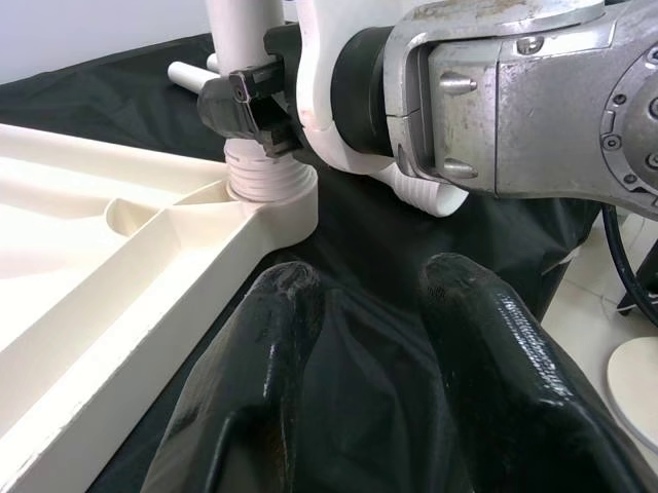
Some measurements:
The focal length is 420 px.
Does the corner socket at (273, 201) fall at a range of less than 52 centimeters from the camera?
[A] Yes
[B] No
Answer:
[A]
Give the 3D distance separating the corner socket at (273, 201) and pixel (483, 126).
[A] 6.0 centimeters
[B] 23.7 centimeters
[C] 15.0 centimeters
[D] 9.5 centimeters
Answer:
[C]
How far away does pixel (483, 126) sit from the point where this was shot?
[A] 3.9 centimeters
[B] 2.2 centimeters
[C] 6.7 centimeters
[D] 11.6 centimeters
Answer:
[D]
